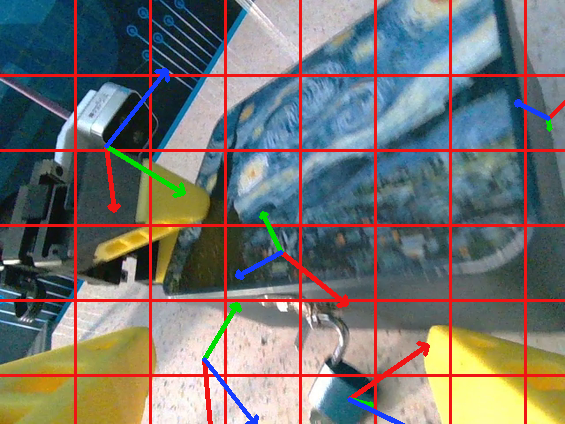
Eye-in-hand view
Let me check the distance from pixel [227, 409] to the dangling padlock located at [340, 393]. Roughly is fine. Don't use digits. ten centimetres
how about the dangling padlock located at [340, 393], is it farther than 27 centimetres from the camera nope
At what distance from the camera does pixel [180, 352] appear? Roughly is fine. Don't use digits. twenty-eight centimetres
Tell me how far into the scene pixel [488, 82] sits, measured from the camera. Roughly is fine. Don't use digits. ten centimetres
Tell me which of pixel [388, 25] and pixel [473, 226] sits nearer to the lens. pixel [473, 226]
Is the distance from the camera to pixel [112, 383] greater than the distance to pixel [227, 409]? nope
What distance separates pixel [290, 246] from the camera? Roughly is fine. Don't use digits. thirteen centimetres
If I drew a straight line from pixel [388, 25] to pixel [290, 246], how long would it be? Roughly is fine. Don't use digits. ten centimetres
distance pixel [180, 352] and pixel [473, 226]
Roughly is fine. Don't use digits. twenty-seven centimetres
